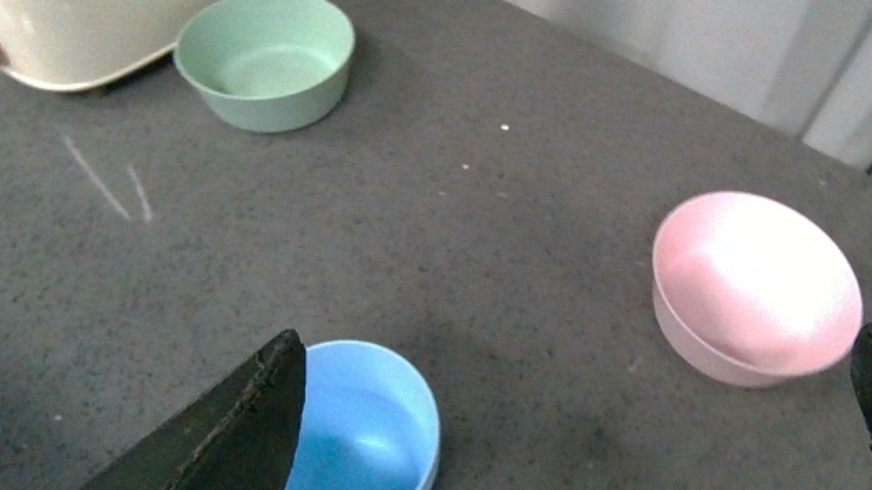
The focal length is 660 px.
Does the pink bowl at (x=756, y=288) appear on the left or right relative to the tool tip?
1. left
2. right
2.
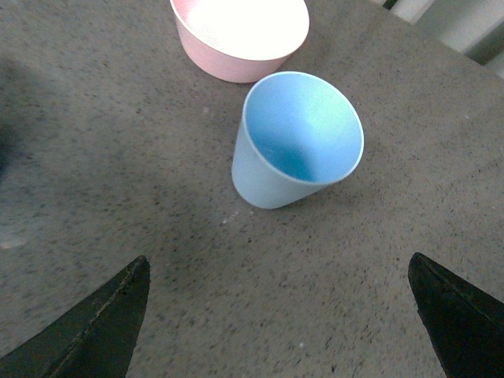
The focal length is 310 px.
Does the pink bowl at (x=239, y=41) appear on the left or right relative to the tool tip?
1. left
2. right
1.
